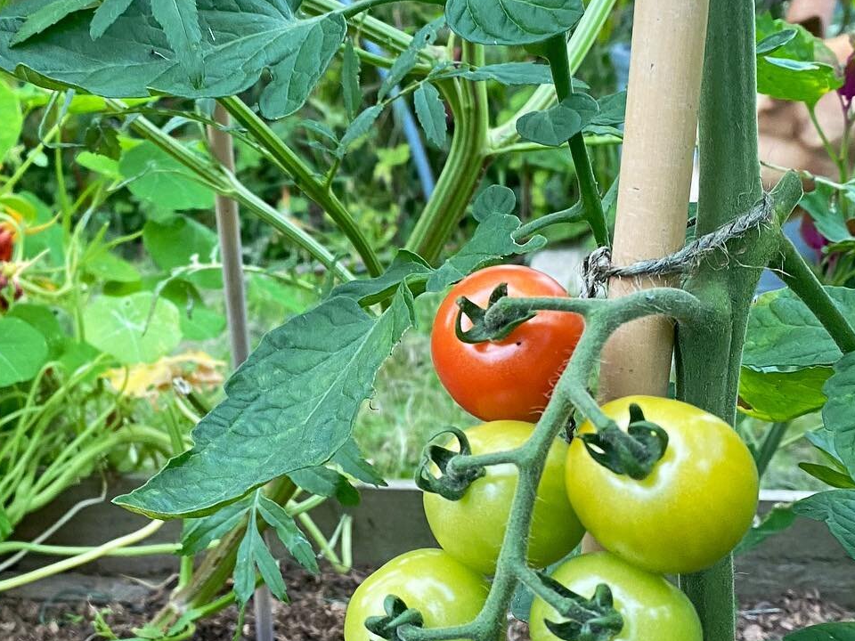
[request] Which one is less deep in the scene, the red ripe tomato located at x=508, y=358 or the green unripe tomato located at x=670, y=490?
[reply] green unripe tomato
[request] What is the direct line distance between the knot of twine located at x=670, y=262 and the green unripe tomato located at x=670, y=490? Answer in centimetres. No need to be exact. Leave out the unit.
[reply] 5
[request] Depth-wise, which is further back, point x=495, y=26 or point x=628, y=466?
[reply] point x=495, y=26
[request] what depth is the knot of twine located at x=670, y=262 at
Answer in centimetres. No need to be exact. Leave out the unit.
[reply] 26
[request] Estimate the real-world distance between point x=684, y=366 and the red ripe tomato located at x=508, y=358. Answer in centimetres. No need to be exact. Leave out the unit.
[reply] 3
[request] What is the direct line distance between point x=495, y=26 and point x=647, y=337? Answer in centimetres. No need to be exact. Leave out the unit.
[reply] 7
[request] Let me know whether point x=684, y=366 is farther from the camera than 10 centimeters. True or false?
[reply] True
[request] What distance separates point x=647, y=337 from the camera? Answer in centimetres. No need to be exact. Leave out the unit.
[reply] 27
